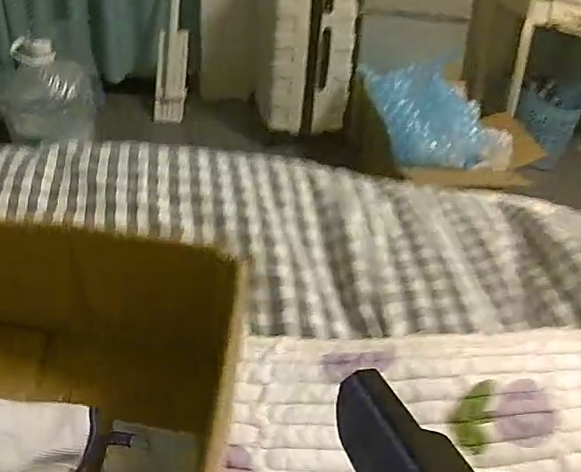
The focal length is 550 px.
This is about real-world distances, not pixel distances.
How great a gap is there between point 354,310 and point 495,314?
107mm

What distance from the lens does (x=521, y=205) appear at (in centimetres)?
53.6

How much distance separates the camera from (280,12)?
155.5 centimetres

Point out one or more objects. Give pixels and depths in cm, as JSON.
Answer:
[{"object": "flowered quilt", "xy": [526, 451], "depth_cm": 29.2}, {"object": "checked bedspread", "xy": [321, 210], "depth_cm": 46.5}]

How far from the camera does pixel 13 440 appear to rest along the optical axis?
238 millimetres

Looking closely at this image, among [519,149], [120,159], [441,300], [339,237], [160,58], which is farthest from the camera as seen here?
[160,58]

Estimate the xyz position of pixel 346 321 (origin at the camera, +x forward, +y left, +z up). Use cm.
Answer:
(37.0, -3.9, -5.7)

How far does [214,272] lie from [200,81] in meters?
1.946

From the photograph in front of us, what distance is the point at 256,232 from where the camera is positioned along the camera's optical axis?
0.428 m

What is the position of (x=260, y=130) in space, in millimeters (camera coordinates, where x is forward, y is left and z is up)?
(1941, 100, 372)

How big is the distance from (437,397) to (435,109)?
1.224 meters

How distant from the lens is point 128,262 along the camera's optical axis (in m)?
0.262

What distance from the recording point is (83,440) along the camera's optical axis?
25.6 centimetres

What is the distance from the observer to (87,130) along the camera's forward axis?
60.23 inches

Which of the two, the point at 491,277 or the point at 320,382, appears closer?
the point at 320,382

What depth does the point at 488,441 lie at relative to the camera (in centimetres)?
29.8

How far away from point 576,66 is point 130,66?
6.041 feet

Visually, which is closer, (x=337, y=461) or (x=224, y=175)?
(x=337, y=461)
